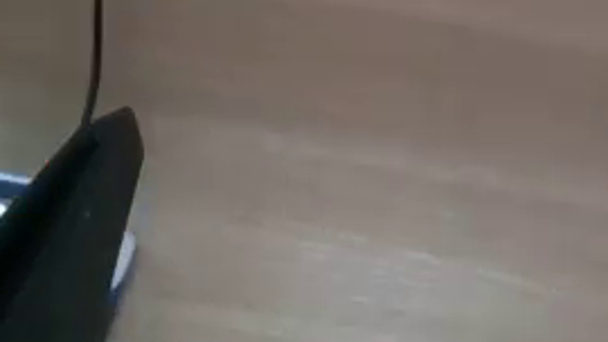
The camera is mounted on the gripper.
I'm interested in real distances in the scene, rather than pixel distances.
direct distance the spot at (163, 136)–the spot at (266, 91): 3 inches
the spot at (377, 142) depth from viewpoint: 17 inches
Distance (the spot at (519, 192), the spot at (377, 142)): 4 inches
camera range to the spot at (600, 226): 17 inches
camera-to-spot at (163, 136) distance: 17 inches
the spot at (492, 304) distance from viewpoint: 16 inches
measured depth of the spot at (519, 192): 17 inches
